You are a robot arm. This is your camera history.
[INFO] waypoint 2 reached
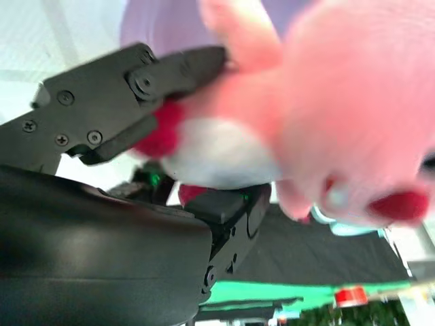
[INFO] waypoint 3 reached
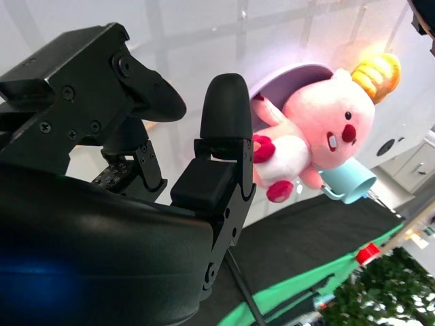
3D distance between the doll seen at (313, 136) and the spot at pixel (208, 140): 22.1cm.
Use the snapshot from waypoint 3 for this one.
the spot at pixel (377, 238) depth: 99.9cm.
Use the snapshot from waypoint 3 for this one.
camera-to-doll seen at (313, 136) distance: 32.3cm.
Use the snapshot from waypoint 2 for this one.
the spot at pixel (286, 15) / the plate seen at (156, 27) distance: 10.3cm.
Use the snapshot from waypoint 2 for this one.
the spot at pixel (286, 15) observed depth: 21.0cm.
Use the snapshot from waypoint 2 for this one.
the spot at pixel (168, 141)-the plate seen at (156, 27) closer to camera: The spot at pixel (168, 141).
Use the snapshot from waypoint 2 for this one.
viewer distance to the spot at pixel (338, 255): 82.0cm.
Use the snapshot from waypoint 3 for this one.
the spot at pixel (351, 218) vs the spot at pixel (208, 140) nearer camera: The spot at pixel (208, 140).
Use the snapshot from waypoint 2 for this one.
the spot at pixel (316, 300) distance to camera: 98.5cm.
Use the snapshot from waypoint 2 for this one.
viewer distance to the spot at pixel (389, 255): 85.2cm.
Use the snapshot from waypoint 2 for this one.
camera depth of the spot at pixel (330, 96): 8.2cm.
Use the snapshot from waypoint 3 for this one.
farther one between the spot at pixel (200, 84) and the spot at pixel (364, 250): The spot at pixel (364, 250).
